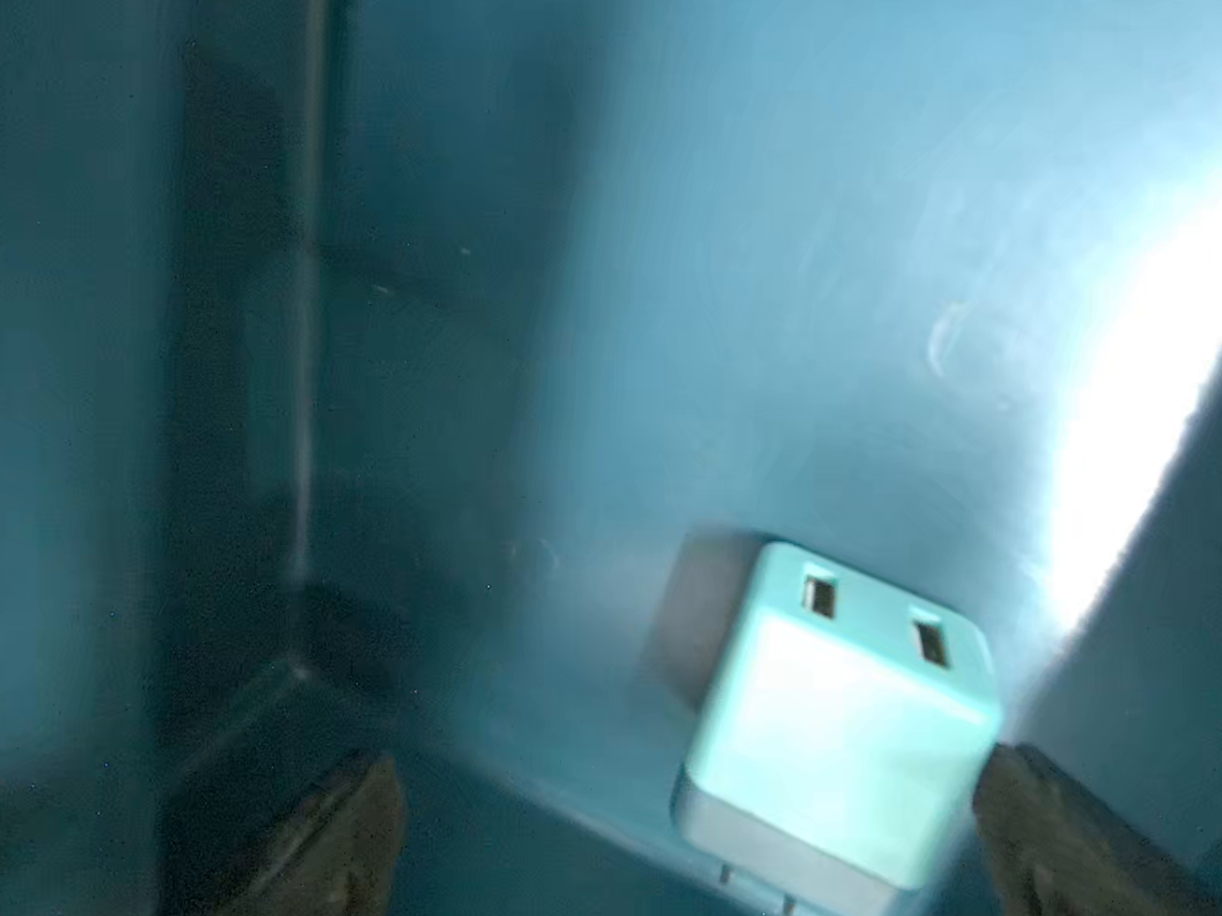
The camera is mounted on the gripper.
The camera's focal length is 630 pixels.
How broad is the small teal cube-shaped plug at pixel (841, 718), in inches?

1.6

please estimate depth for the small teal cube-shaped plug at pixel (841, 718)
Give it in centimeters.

9.1

